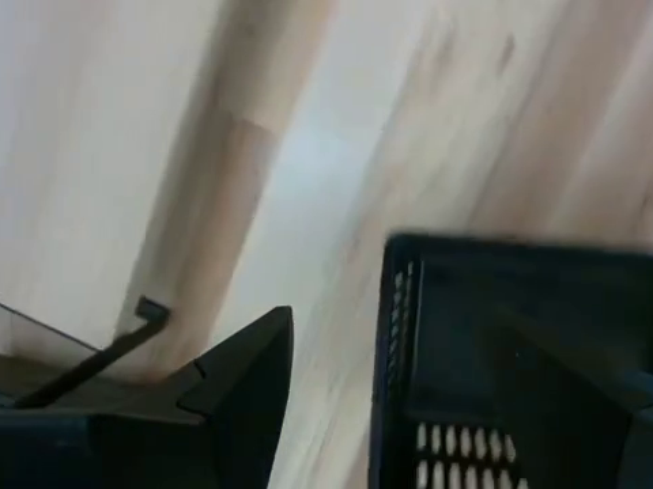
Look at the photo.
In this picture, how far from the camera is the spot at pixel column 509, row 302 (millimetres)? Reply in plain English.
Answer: Relative to the camera, the spot at pixel column 509, row 302 sits at a depth of 208mm.
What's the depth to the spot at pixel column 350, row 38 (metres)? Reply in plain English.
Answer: Seen from the camera, the spot at pixel column 350, row 38 lies at a depth of 0.205m.
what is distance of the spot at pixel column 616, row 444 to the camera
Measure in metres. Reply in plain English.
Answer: The spot at pixel column 616, row 444 sits 0.058m from the camera.
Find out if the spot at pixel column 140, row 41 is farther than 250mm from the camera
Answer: No.
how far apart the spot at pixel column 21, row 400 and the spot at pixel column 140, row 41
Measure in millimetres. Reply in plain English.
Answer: The real-world distance between the spot at pixel column 21, row 400 and the spot at pixel column 140, row 41 is approximately 163mm.
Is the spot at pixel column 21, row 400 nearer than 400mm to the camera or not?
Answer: Yes.
